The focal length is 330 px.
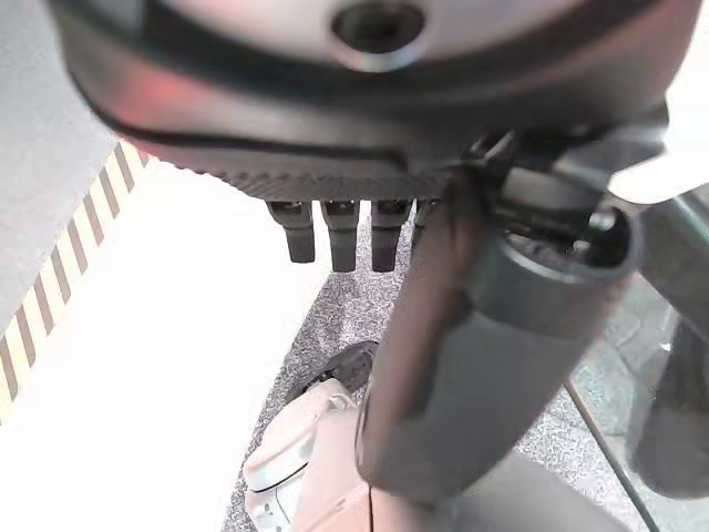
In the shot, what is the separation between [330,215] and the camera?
162 millimetres

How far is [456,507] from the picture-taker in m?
0.098

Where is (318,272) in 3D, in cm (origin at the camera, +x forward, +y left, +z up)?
(62.8, 9.9, 1.9)

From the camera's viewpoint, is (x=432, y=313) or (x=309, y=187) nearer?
(x=432, y=313)

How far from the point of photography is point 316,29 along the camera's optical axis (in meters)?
0.038

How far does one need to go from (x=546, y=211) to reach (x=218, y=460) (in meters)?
0.686

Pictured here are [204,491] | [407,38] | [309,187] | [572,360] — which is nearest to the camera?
[407,38]

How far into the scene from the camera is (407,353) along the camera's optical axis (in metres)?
0.070

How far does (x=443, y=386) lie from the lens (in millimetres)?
67

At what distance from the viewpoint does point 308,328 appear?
627 millimetres

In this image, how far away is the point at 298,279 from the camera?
622 mm

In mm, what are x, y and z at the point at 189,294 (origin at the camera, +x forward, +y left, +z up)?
(605, 327, -21)

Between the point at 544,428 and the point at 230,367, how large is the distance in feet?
1.914

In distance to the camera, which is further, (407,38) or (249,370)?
(249,370)

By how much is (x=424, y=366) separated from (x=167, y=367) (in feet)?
2.135

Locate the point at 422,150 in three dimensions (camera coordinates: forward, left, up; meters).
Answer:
(0.050, -0.008, 0.020)

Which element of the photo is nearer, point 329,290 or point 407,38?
point 407,38

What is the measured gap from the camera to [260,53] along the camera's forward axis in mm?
39

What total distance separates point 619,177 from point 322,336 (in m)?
0.574

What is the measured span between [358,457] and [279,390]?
1.788 ft

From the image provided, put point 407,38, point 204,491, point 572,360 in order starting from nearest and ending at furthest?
point 407,38, point 572,360, point 204,491

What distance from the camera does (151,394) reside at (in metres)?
0.581

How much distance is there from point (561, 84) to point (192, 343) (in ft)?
2.181
